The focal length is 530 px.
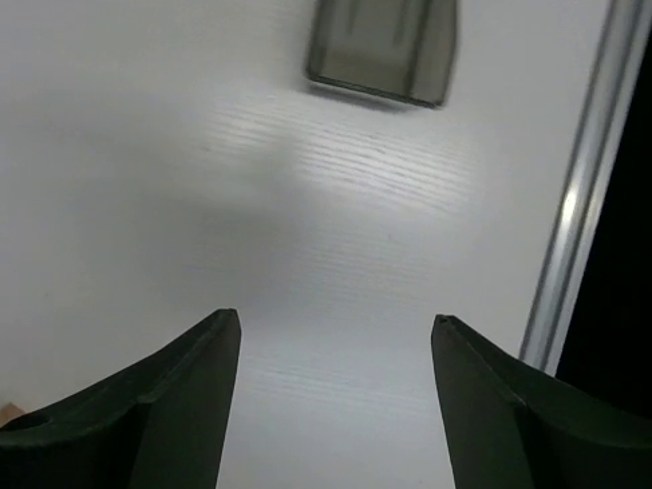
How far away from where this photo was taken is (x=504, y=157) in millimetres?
365

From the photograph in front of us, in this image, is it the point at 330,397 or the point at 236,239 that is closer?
the point at 236,239

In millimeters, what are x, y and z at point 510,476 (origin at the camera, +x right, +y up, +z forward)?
(28, -35, 79)

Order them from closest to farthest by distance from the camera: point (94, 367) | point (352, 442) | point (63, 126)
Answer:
point (63, 126) < point (94, 367) < point (352, 442)

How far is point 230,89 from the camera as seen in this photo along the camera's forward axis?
1.122 ft

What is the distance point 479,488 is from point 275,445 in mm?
312

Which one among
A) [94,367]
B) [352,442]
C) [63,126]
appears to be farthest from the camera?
[352,442]

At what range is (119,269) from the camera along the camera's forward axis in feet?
1.164

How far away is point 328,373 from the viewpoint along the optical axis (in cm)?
38.0

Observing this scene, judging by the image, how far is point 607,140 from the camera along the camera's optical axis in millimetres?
381

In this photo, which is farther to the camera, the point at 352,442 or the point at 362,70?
the point at 352,442

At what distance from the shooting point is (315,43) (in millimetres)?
338

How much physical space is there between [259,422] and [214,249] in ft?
0.428

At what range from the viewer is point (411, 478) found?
0.400m

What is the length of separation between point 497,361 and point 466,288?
0.935ft

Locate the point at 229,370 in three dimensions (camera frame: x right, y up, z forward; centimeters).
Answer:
(-2.4, -3.2, 13.5)

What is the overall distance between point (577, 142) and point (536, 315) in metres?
0.129

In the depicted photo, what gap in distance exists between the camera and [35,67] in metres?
0.330

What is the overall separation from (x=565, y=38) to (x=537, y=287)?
17.6cm

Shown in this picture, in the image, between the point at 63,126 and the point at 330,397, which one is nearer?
the point at 63,126

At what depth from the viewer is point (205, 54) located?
1.106 feet

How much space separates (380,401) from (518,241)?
6.07 inches

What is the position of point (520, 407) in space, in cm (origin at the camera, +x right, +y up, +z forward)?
(2.9, -2.5, 7.8)
